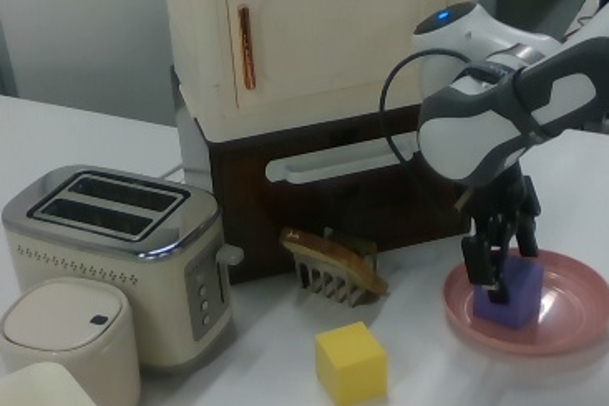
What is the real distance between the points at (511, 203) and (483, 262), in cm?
7.3
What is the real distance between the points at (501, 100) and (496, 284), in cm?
33.0
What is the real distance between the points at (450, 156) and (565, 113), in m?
0.132
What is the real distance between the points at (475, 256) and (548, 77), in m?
0.331
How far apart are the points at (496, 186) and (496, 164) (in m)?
0.174
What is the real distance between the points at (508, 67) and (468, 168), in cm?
10.6
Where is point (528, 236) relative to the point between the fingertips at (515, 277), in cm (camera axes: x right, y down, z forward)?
1.8, -4.9, 0.9
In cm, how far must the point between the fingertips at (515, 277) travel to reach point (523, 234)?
5.4
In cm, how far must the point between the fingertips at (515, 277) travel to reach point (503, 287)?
5.6
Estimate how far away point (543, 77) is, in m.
0.843
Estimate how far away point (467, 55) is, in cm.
102.1
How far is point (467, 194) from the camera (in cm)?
112.5
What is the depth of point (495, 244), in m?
1.155
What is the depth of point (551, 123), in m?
0.861
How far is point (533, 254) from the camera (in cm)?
123.0
